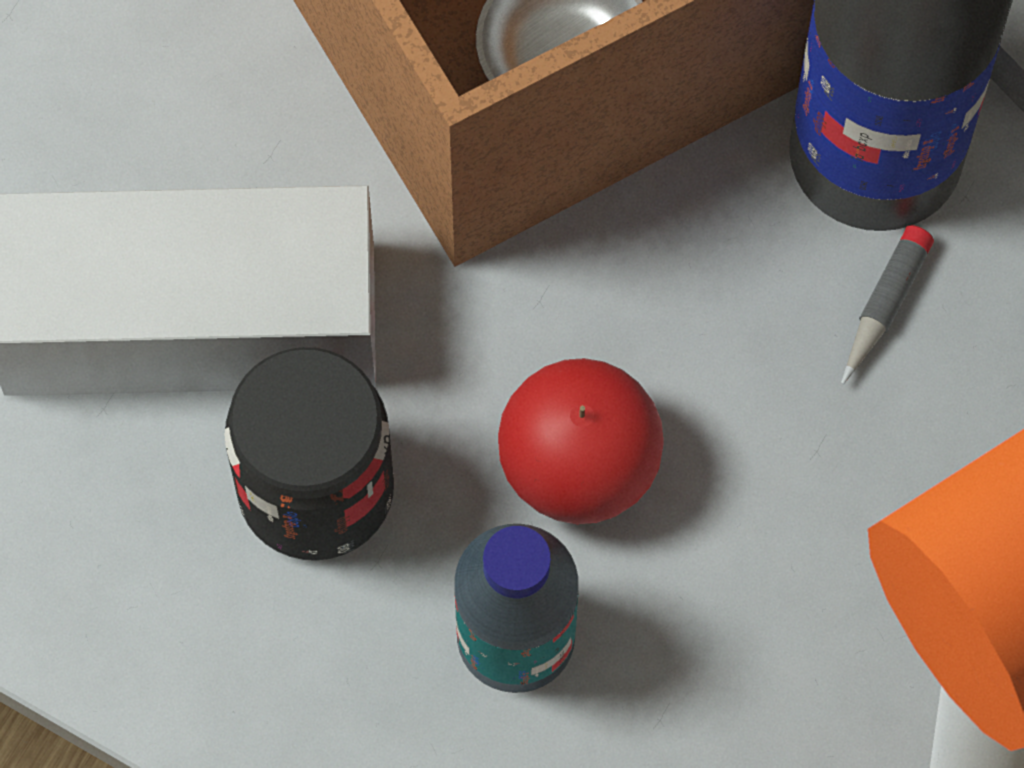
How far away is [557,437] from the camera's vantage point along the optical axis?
1675 millimetres

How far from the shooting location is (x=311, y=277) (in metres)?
1.700

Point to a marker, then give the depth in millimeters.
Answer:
(889, 293), 1760 millimeters

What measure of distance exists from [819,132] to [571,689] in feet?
0.958

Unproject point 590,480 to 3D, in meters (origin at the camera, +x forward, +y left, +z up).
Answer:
(1.677, -0.037, -0.045)

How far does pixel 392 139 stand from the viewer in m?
1.767

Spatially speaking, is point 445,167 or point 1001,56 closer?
point 445,167

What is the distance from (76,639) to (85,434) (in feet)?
0.341

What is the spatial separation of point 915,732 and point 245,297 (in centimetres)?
37.9

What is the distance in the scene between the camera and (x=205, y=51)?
182.2 cm

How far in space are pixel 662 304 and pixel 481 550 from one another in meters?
0.209

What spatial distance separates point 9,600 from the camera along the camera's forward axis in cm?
172.1

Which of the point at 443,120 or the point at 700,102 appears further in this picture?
the point at 700,102

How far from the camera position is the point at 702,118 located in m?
1.782

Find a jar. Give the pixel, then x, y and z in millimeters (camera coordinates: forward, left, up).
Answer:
[310,453], at (1637, 92, -32)

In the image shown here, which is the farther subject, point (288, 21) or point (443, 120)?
point (288, 21)

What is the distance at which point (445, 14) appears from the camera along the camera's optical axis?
182.6cm

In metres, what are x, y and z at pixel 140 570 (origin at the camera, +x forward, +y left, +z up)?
(1.727, 0.179, -0.090)

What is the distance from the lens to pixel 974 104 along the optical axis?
1.683m
